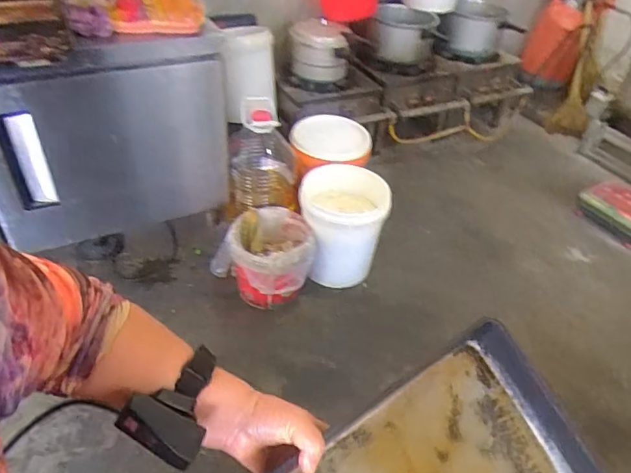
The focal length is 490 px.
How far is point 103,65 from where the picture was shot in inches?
52.28

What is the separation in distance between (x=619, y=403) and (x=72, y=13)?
77.08 inches

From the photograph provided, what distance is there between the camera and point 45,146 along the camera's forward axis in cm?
149.0

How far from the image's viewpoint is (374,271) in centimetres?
207.3

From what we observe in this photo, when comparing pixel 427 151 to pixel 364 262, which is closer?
pixel 364 262

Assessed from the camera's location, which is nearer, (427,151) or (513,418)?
(513,418)

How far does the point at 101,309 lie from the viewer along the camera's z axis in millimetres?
415

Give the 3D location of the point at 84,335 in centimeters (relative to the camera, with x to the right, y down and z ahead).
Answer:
(-19.1, 8.2, 40.3)

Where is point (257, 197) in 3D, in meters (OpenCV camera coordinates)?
(-0.211, -0.140, 1.762)

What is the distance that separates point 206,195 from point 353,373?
817 mm

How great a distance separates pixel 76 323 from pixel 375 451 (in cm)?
33.1

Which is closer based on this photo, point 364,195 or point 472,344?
point 472,344

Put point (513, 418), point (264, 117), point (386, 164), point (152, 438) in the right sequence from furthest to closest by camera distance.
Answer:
point (386, 164)
point (264, 117)
point (513, 418)
point (152, 438)

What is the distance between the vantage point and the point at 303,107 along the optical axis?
2143mm

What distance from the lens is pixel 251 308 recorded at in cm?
169.1

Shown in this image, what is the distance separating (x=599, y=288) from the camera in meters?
1.971

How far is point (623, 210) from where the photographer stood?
86.02 inches

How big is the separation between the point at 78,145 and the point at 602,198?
85.35 inches

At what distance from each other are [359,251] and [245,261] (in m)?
0.387

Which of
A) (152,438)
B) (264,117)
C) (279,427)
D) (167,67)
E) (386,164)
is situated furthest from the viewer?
(386,164)

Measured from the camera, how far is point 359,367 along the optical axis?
153.0 centimetres

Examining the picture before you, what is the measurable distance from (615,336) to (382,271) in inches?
34.62

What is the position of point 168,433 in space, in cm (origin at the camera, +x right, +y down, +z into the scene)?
(-11.9, 15.9, 39.4)
